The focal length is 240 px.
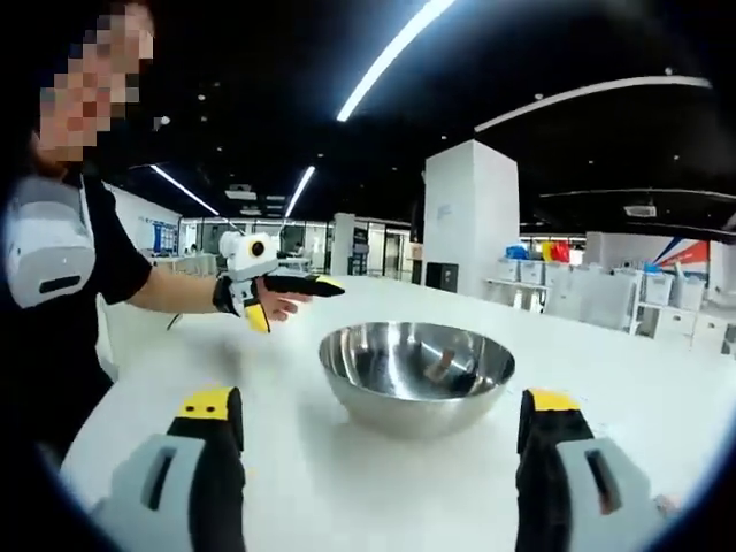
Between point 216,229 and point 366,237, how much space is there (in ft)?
13.96

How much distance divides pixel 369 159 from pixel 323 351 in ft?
14.23

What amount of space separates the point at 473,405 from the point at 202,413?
0.18 meters

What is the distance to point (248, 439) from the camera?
179 mm

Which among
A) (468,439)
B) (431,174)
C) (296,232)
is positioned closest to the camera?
(468,439)

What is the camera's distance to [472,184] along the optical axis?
2739 millimetres

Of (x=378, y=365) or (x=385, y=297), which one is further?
(x=385, y=297)

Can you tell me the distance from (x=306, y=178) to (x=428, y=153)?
2.67 metres

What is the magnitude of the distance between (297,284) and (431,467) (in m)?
0.31

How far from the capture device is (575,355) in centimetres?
39.1

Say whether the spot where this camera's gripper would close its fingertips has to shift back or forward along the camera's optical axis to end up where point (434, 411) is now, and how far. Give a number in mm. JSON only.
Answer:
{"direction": "forward", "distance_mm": 29}

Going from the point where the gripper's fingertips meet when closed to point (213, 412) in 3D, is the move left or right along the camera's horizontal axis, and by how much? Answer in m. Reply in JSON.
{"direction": "left", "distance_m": 0.077}

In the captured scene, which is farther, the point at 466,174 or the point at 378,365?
the point at 466,174

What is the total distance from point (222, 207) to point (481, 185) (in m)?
6.30

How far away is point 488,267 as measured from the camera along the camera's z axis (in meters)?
2.85

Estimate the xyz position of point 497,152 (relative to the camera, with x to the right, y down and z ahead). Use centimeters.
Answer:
(172.8, -182.7, 288.1)

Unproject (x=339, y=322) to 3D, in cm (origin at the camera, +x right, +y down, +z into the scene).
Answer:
(-10.4, 12.1, 64.4)

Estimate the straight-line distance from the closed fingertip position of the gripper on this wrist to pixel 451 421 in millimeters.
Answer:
81

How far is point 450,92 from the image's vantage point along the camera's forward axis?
202.5 centimetres

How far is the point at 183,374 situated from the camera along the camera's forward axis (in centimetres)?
25.9

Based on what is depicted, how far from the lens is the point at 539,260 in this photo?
2.08 m

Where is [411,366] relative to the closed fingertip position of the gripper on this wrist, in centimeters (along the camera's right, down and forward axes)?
(3.1, 5.9, 17.1)

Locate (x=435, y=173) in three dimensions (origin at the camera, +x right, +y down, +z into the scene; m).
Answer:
(0.867, -1.601, 3.393)

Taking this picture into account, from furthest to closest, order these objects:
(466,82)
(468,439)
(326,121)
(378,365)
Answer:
(326,121) > (466,82) > (378,365) > (468,439)

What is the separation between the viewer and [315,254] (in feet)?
20.85

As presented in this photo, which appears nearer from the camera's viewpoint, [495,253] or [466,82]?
[466,82]

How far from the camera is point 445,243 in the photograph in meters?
3.20
